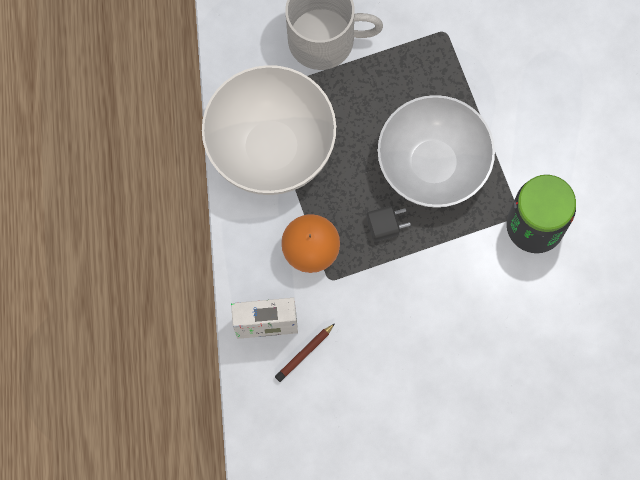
1. In this picture, how far from the camera is the plug at <384, 223>?
[a] 182cm
[b] 382cm
[c] 87cm
[a]
2. Camera-to-jar at <541, 213> range?
[a] 79cm
[b] 16cm
[c] 36cm
[d] 173cm
[d]
3. So how much further back is pixel <26, 52> than the pen at <303, 353>, then?
[a] 420cm
[b] 156cm
[c] 256cm
[d] 95cm
[d]
4. The box at <264, 318> — depth?
[a] 40cm
[b] 83cm
[c] 173cm
[c]
5. From the camera, how far is pixel <332, 234>?
[a] 178cm
[b] 338cm
[a]
